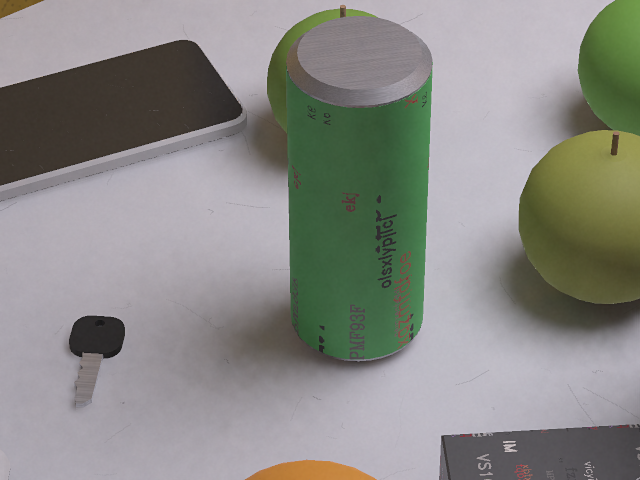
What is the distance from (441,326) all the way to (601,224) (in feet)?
0.263

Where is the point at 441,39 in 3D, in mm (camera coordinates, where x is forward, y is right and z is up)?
(992, 57, 95)

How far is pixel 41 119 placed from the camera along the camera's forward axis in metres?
0.934

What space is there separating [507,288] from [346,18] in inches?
5.89

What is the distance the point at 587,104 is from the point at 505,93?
0.038 metres

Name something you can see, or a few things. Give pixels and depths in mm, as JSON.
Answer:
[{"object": "can", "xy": [358, 185], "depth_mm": 765}]

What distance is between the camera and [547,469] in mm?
746

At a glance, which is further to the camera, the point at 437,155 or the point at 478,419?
the point at 437,155

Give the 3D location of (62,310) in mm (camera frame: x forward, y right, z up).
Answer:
(853, -104, -29)

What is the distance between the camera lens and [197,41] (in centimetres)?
99.2

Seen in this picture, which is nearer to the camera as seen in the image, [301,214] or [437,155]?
[301,214]

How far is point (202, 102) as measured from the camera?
3.093 ft

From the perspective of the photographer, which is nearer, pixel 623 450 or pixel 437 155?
pixel 623 450

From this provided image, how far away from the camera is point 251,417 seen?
807mm

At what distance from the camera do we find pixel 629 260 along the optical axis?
81.4 cm

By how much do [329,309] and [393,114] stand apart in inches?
3.82

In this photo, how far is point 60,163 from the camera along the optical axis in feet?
2.988

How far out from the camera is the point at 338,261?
2.595 feet
